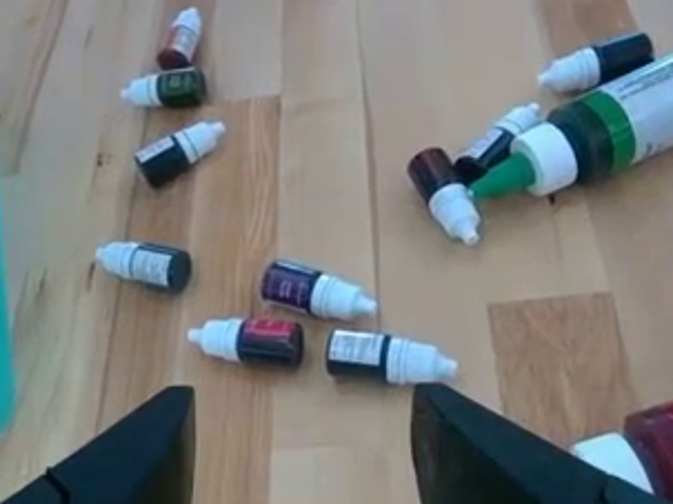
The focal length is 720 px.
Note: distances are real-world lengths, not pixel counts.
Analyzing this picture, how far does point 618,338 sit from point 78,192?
0.27 metres

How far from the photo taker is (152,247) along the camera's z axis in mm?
322

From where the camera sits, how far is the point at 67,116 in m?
0.42

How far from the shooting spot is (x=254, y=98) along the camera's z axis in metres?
0.40

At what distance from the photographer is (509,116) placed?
334 mm

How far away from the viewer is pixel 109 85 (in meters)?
0.43

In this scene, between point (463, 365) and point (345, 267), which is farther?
point (345, 267)

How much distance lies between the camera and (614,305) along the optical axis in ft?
0.95

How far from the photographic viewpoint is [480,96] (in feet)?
1.21

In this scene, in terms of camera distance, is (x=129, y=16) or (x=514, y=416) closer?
(x=514, y=416)

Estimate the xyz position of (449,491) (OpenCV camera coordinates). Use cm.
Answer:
(1.4, 3.0, 9.1)

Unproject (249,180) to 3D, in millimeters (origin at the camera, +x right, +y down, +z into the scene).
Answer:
(-44, -35, 361)

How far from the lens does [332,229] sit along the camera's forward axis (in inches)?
13.16

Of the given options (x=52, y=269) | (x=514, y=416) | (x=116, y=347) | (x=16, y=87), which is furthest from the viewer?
(x=16, y=87)

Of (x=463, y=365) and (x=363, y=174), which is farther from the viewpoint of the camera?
(x=363, y=174)

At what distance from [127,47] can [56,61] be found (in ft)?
0.17

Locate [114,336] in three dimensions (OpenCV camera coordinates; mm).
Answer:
(-102, 39, 319)

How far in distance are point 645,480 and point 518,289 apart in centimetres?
9.5

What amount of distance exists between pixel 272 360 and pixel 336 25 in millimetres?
220

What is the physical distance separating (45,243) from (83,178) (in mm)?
44

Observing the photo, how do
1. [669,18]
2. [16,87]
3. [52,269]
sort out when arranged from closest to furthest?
[52,269] → [669,18] → [16,87]

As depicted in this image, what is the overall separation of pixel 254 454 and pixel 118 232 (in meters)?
0.14

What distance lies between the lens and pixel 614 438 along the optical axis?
23.4 cm
